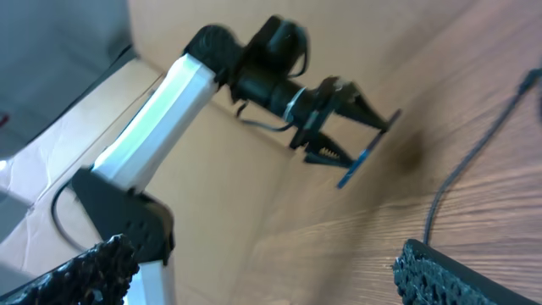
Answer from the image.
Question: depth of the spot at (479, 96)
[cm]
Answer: 34.3 centimetres

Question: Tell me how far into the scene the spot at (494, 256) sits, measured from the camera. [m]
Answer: 0.234 metres

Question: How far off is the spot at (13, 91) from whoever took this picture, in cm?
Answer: 280.3 centimetres

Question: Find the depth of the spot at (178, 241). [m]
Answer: 0.948 metres

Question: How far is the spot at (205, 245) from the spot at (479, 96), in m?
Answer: 0.895 metres

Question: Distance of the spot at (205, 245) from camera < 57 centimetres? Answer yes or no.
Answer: No

